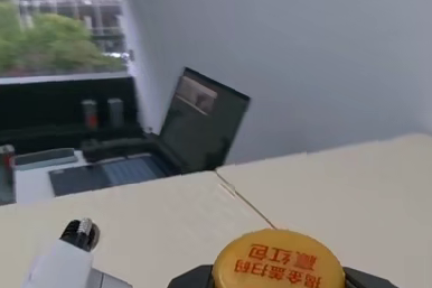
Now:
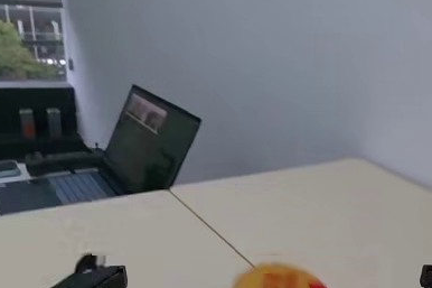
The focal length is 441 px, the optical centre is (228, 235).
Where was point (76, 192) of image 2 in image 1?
[128, 176]
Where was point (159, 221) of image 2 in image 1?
[199, 201]
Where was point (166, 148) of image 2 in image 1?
[216, 130]
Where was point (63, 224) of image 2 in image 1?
[103, 204]
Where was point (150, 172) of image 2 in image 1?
[201, 155]
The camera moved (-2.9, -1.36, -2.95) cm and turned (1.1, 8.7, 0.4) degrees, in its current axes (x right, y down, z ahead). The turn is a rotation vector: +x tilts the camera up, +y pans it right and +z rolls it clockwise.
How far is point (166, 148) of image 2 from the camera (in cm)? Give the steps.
Match in image 1: (216, 130)
Lens distortion: small
Without the rotation = (216, 130) rotated by (-1.1, -8.7, -0.4) degrees = (148, 138)
Shift in x = 148 - 166 = -18 px
Pixels from centre = 148 - 228 = -80 px
Depth = (focal length × move right - pixels from centre × move ahead) / shift = (441 × (-2.9) - (-80) × (-2.95)) / (-18) = (-1278.9 - 236) / (-18) = -1514.9 / (-18) = 84.2 cm
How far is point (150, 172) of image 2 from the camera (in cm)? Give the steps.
Match in image 1: (201, 155)
Lens distortion: small
Without the rotation = (201, 155) rotated by (-1.1, -8.7, -0.4) degrees = (132, 163)
Shift in x = 132 - 150 = -18 px
Pixels from centre = 132 - 228 = -96 px
Depth = (focal length × move right - pixels from centre × move ahead) / shift = (441 × (-2.9) - (-96) × (-2.95)) / (-18) = (-1278.9 - 283.2) / (-18) = -1562.1 / (-18) = 86.8 cm
